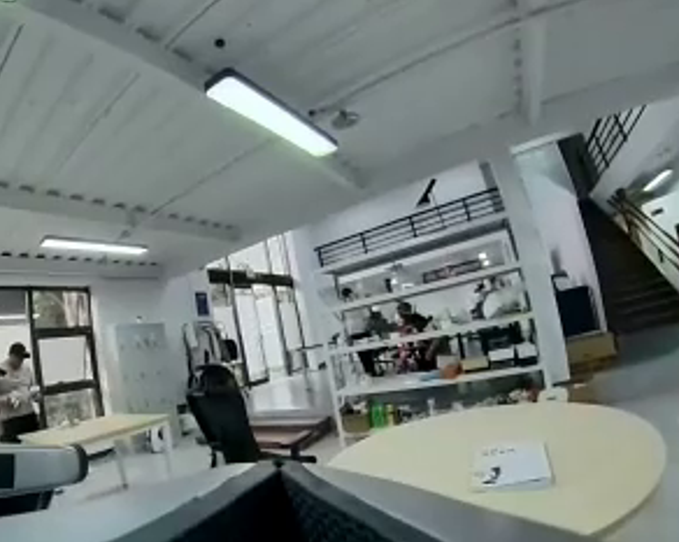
**Question:** the depth at the book @ (515, 466)? (Unit: feet)
**Answer:** 2.6 ft

**Question:** How far away does the point at (433, 163) sit from the point where this was shot? (Unit: feet)
**Answer:** 12.1 ft

**Question:** Determine whether the point at (19, 210) is located at a distance greater than 4 ft from the camera. (yes/no)
**Answer:** Yes

**Question:** Can you tell if the point at (182, 184) is more than 6 ft away from the camera? (yes/no)
**Answer:** Yes

**Question:** At what distance from the camera does the point at (143, 201) appear? (Unit: feet)
**Answer:** 10.7 ft

